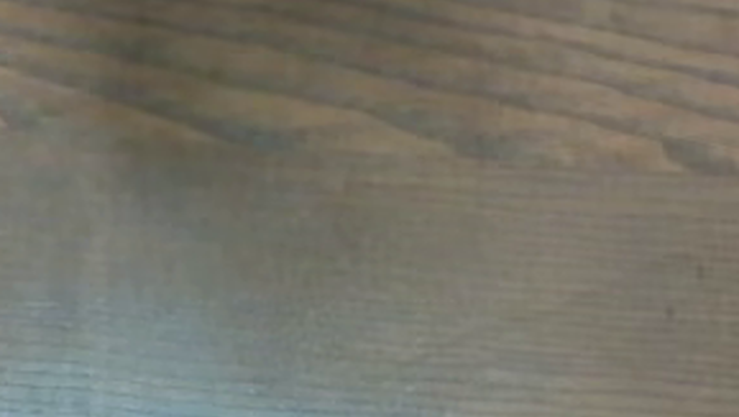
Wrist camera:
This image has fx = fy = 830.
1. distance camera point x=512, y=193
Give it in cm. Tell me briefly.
Point x=512, y=193 lies at roughly 31.2 centimetres from the camera.
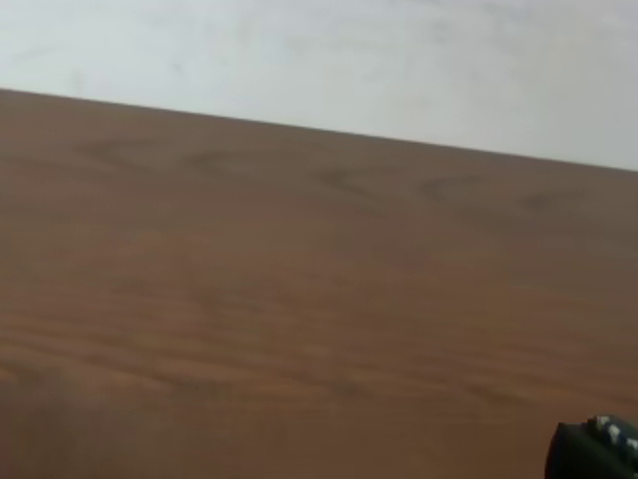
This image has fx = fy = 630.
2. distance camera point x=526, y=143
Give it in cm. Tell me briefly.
Point x=526, y=143 lies at roughly 68.1 centimetres from the camera.
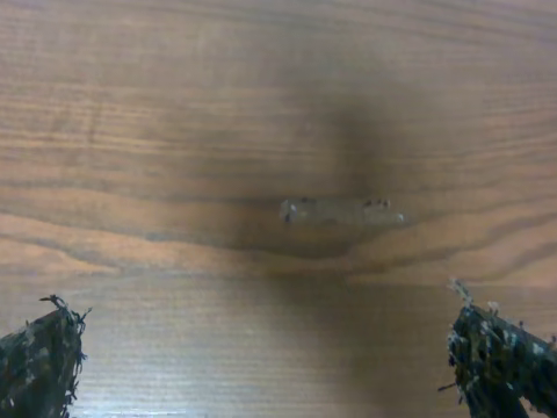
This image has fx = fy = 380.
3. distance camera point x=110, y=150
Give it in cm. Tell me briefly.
Point x=110, y=150 lies at roughly 24.1 centimetres from the camera.
